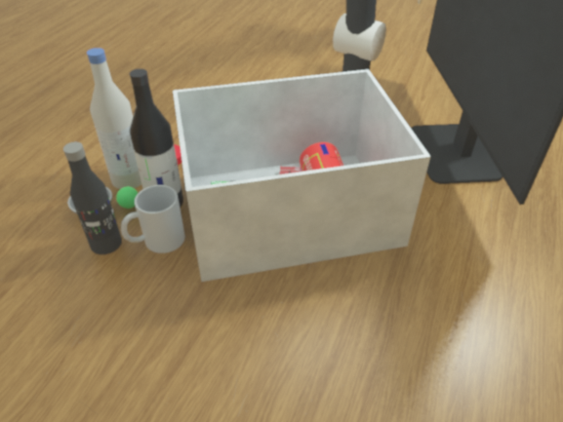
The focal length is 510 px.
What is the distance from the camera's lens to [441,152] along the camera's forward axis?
1184mm

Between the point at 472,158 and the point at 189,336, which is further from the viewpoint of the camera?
the point at 472,158

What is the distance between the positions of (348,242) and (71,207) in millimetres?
560

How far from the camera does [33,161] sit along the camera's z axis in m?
1.17

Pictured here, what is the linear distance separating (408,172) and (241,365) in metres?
0.42

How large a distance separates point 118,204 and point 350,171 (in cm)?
52.3

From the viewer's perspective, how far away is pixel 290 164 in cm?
116.2

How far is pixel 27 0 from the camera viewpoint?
6.071ft

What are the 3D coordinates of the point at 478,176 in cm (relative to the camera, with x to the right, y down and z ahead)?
(43.9, -7.6, 112.1)

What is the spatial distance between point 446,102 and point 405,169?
616 mm

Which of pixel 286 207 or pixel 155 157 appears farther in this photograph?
pixel 155 157

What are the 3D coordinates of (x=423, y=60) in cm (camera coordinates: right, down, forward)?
(43.5, -45.9, 153.2)

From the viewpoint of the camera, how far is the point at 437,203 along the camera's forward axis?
3.520ft

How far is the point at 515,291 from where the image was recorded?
90.5cm

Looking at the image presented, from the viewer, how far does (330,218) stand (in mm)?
882

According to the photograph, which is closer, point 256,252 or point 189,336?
point 189,336

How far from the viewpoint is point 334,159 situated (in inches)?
40.27
